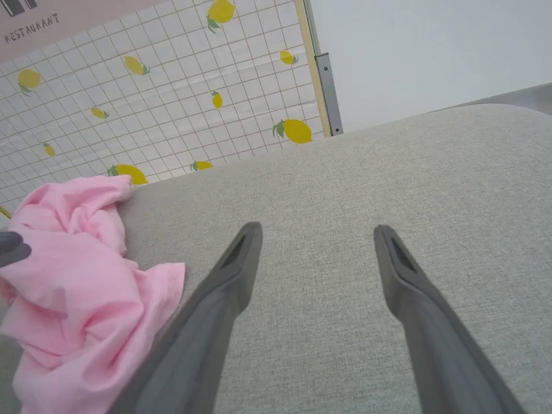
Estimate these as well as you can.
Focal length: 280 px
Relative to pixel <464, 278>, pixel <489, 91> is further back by 31 in.
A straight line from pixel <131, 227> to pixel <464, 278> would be 13 in long.
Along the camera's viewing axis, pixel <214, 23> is 29 in out.
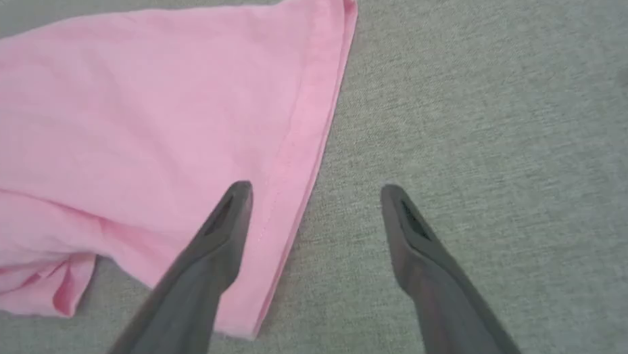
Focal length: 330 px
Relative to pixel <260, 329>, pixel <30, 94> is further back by 2 in.
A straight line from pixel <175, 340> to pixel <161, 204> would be 4 in long.
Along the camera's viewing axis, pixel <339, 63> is 6 in out.
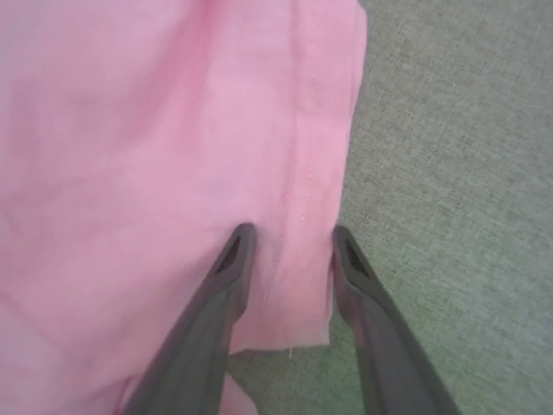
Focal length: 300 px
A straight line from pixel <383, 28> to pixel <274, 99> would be 2 in long.
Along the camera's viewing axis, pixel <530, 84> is 4 in out.
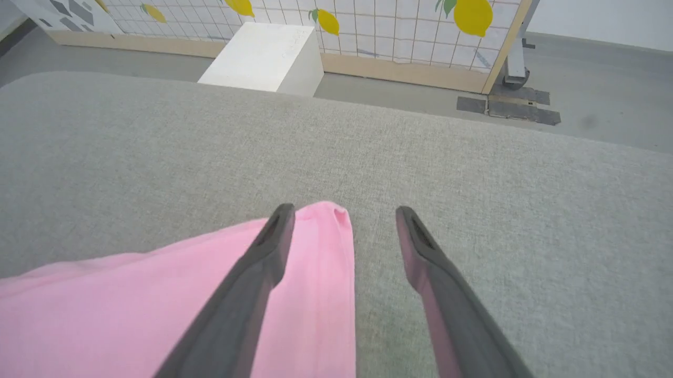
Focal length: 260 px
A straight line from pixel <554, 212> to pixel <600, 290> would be 2 in long.
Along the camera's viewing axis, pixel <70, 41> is 42 in out.
